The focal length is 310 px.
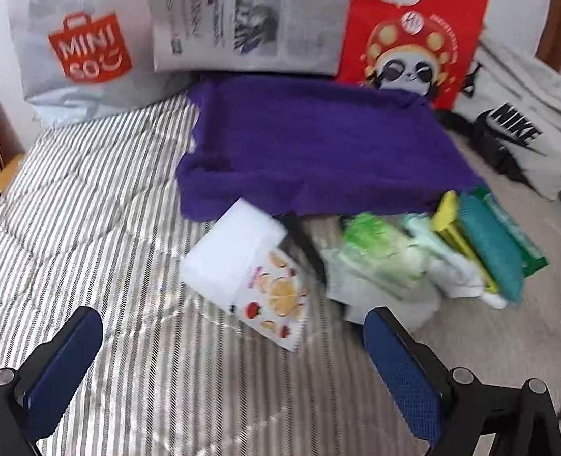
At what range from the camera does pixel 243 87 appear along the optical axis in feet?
1.274

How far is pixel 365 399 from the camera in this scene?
202 mm

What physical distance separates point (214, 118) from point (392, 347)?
0.314 metres

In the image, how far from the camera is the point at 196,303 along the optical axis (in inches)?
9.10

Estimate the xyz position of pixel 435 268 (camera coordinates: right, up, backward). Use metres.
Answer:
(0.130, -0.034, -0.236)

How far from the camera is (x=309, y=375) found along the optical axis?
210 millimetres

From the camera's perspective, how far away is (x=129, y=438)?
0.518 ft

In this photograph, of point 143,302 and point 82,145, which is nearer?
point 143,302

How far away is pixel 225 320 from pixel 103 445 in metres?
0.134

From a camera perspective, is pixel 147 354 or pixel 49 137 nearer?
pixel 147 354

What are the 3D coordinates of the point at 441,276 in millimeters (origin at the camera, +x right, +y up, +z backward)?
(136, -41, -236)

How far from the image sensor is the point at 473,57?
15.34 inches

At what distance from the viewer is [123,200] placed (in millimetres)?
282

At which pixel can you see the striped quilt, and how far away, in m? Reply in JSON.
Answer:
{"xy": [117, 223], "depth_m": 0.265}

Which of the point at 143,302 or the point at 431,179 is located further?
the point at 431,179

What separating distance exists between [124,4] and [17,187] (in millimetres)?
245

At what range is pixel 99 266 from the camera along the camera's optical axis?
23.4 centimetres

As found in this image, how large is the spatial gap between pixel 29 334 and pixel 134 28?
0.331 meters
